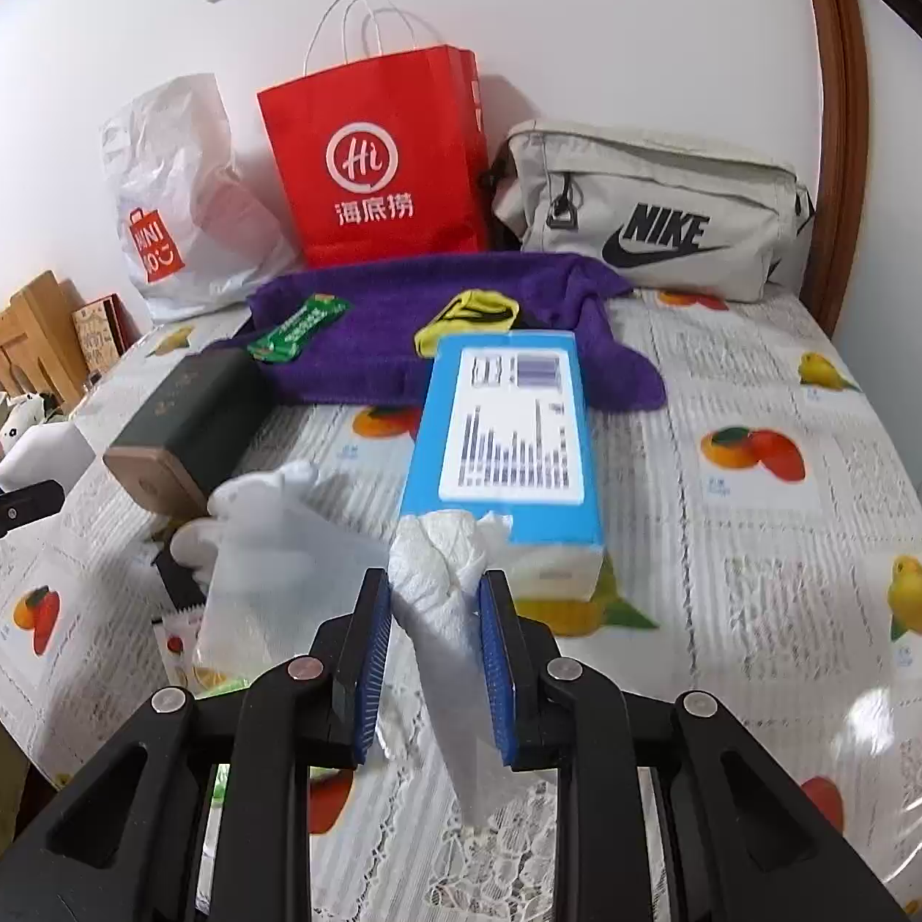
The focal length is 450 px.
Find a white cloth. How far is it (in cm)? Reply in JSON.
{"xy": [439, 553], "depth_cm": 12.4}
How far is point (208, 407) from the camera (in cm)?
28.0
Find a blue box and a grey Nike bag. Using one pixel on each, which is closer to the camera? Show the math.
Blue box: pixel (504, 444), depth ~ 21.2 cm
Grey Nike bag: pixel (683, 212), depth ~ 35.1 cm
Comparison: 21.2 < 35.1
Closer to the camera: blue box
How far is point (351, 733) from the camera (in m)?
0.063
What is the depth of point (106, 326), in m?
0.742
